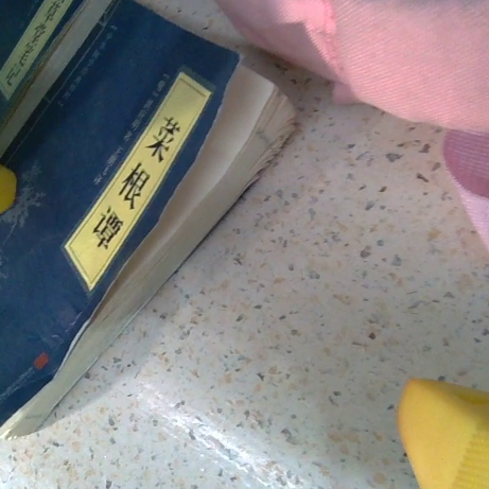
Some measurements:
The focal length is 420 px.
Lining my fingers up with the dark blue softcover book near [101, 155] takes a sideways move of 40 millimeters to the left.
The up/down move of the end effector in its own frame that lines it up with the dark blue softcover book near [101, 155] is 27 millimeters up.
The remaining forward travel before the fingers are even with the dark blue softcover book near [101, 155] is 120 millimeters.
